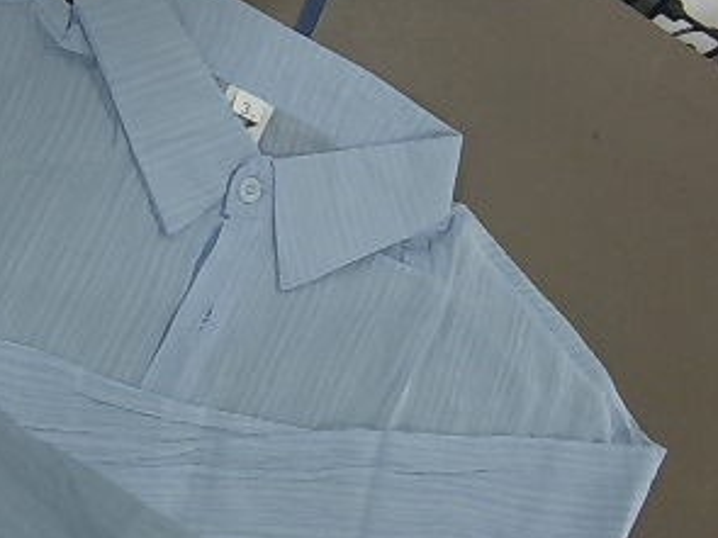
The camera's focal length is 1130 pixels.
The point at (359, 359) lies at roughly 56.9 cm from the camera.
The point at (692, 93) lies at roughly 68.3 cm from the camera.
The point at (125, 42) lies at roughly 50.9 cm from the camera.
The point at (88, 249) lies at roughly 50.3 cm from the camera.
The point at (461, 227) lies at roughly 59.8 cm from the camera.
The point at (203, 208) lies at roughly 52.9 cm from the camera.
